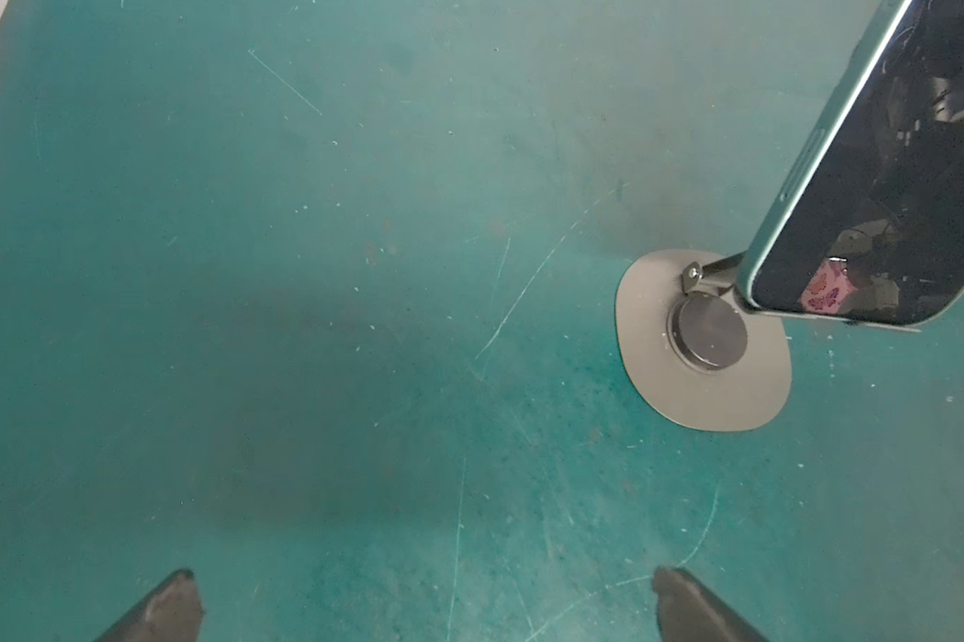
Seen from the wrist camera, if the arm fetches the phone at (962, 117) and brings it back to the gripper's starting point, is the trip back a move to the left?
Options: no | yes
yes
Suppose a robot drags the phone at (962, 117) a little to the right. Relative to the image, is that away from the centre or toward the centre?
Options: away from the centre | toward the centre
away from the centre
